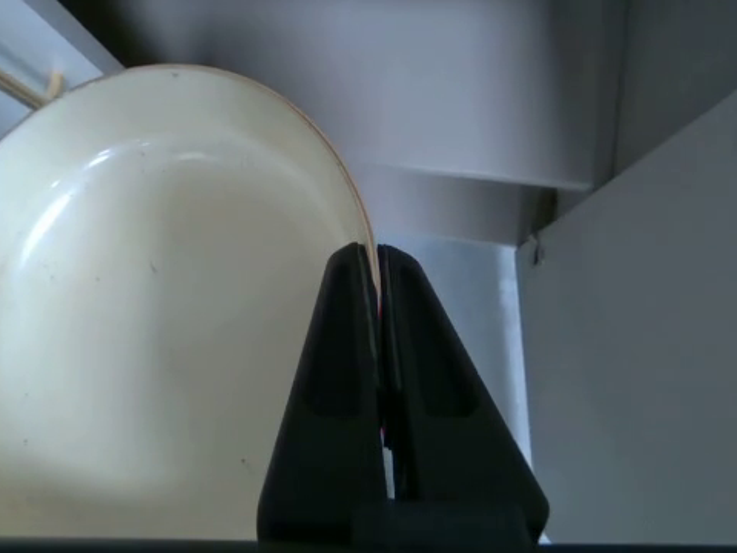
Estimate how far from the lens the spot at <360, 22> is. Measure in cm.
Approximately 52.9 cm.
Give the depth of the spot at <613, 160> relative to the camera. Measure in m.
Approximately 0.478 m.
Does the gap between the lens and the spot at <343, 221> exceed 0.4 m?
No.
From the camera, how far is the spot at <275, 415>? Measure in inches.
It's roughly 6.3 in from the lens.
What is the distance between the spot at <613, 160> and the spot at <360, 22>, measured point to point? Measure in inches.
Estimated: 11.3 in.
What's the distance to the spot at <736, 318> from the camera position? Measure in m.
It's about 0.263 m away.
